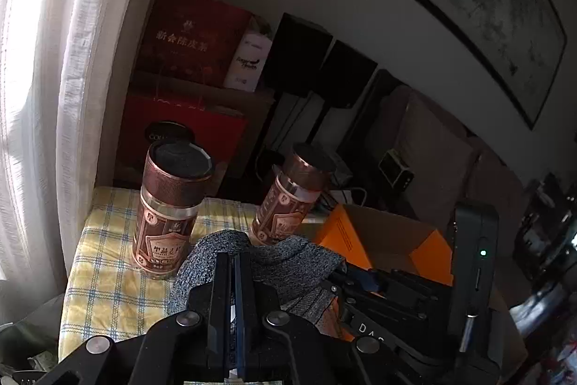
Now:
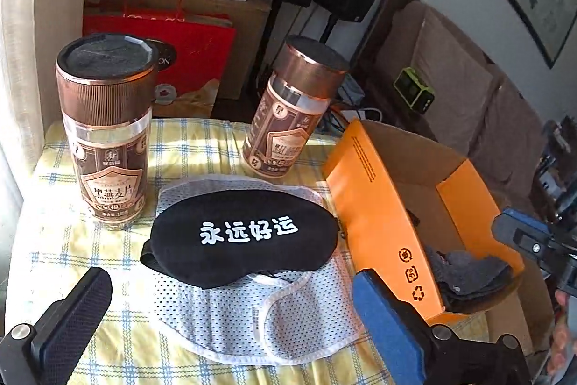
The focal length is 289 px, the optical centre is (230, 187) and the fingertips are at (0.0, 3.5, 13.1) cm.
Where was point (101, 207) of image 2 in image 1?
[153, 260]
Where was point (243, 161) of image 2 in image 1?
[252, 234]
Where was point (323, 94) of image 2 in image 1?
[316, 188]
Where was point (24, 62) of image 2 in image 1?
[94, 139]
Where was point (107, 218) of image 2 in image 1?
[155, 269]
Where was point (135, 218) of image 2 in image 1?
[173, 271]
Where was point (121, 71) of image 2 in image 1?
[194, 173]
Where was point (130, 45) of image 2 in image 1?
[194, 151]
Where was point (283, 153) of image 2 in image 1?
[284, 230]
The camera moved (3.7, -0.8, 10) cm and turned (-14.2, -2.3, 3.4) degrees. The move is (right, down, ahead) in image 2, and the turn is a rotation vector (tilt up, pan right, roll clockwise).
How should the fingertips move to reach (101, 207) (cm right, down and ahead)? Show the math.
Same point in image 1: (153, 260)
Lens distortion: too large to triangulate
Depth ≈ 22.1 cm
Right of the camera ≈ -10.7 cm
Down from the camera ≈ 1.7 cm
Offset = (right, down, depth) - fingertips = (-10.7, 1.7, 22.1) - (0.0, 3.5, 13.1) = (-10.7, -1.8, 9.0) cm
Between the fingers? no
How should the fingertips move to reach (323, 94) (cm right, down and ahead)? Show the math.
Same point in image 1: (316, 188)
Lens distortion: too large to triangulate
Depth ≈ 24.1 cm
Right of the camera ≈ 8.3 cm
Down from the camera ≈ -8.4 cm
Offset = (right, down, depth) - fingertips = (8.3, -8.4, 24.1) - (0.0, 3.5, 13.1) = (8.3, -11.9, 11.0) cm
Between the fingers? no
